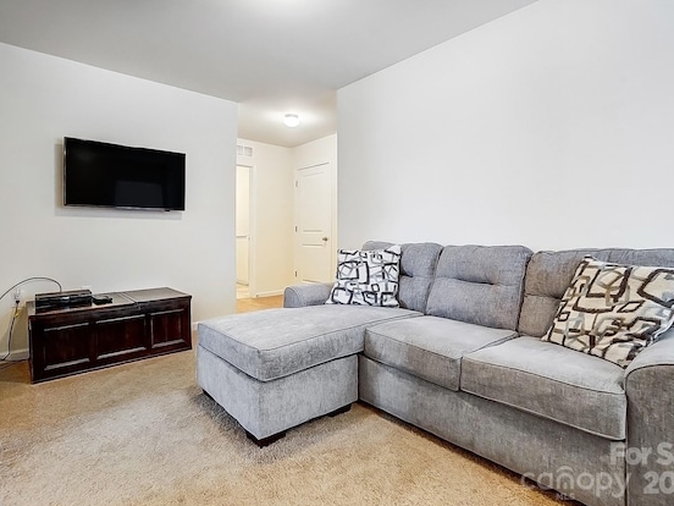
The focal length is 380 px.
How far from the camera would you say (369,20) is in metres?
2.54

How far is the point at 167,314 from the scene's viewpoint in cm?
320

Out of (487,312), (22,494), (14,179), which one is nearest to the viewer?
(22,494)

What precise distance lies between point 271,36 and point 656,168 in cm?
252

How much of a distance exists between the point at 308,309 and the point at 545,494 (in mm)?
1504

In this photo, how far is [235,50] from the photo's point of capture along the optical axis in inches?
118

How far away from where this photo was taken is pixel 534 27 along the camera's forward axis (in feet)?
7.72

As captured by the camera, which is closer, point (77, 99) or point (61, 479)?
point (61, 479)

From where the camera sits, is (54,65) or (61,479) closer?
(61,479)

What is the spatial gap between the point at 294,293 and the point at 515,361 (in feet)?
5.27

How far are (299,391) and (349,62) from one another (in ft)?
8.68

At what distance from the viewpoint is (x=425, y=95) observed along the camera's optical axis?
9.92ft

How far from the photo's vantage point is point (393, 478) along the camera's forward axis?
5.11 feet

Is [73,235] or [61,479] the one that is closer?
[61,479]

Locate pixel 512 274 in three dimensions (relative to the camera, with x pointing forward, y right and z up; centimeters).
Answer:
(216, 100, -12)

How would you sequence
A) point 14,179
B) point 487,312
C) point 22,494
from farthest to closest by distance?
point 14,179 → point 487,312 → point 22,494

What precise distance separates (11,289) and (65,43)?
1.91 metres

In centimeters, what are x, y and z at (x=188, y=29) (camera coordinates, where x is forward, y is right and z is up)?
(269, -103, 155)

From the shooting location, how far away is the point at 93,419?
6.84 ft

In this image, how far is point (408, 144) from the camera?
317 cm

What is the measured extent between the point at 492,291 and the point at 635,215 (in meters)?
0.82

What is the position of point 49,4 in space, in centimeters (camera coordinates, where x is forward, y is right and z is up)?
(240, -177, 153)

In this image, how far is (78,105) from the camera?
323 centimetres
